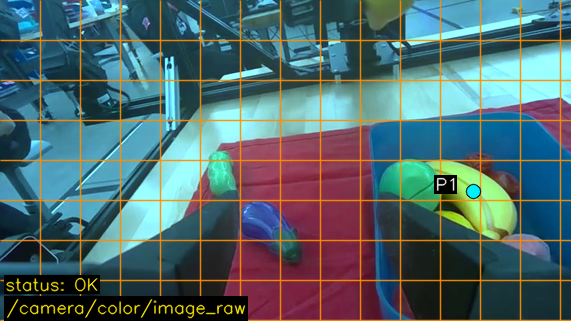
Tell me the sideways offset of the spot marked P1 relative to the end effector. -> The left-right offset of the spot marked P1 with respect to the end effector is 13.7 centimetres to the right.
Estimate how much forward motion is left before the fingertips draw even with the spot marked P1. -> Only counting the approach direction, the spot marked P1 is forward of the fingertip plane by 10.5 centimetres.
